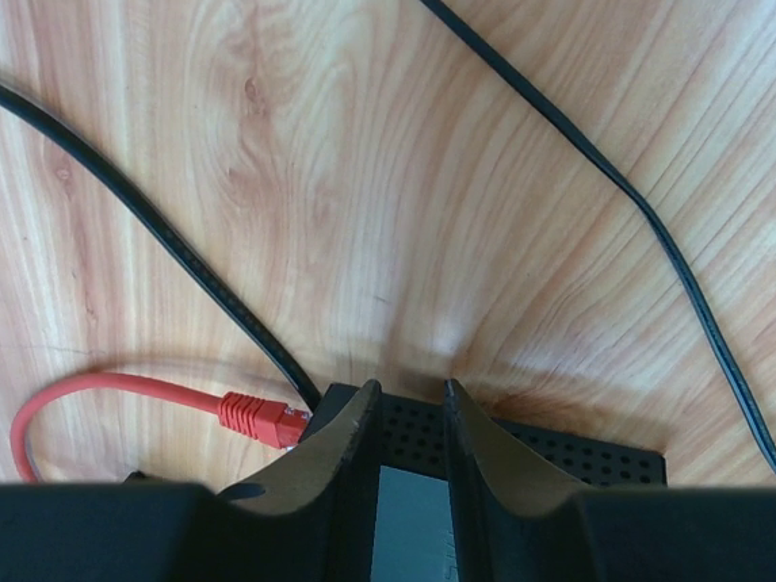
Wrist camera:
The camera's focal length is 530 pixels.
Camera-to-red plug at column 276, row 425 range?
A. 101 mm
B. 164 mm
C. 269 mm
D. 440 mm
B. 164 mm
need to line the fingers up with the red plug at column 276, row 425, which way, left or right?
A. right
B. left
B. left
